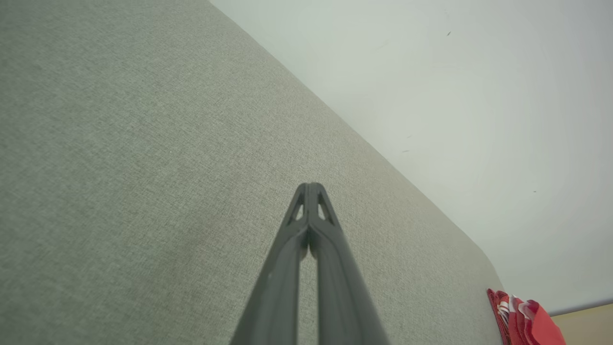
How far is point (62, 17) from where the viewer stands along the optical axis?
18.4 centimetres

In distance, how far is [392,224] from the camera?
0.321m

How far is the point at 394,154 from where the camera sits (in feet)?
2.199

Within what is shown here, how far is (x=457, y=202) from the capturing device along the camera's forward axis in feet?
2.421

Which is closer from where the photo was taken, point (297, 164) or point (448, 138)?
point (297, 164)

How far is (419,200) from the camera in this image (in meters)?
0.470

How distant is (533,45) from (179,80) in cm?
65.9

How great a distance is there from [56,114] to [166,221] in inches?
3.90

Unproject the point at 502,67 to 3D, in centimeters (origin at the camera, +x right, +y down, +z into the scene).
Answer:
(43.0, -21.4, 49.4)

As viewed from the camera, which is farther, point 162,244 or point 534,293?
point 534,293

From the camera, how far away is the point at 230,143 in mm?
216

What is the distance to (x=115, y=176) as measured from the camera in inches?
5.82

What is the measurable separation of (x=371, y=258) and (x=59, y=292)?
0.248 meters

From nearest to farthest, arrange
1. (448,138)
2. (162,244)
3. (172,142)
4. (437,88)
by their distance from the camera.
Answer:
(162,244) < (172,142) < (437,88) < (448,138)

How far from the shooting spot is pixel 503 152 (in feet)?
2.004

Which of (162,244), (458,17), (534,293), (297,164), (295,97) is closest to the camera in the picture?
(162,244)

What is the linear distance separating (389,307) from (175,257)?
211 millimetres

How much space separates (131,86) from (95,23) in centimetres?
8.2

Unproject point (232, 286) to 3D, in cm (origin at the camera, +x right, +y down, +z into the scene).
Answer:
(-5.1, 8.3, 16.0)

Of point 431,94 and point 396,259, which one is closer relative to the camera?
point 396,259

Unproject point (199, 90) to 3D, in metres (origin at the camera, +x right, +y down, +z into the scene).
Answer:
(-0.105, -0.075, 0.230)

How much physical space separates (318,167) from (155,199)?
6.71 inches

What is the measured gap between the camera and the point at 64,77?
15.8 centimetres
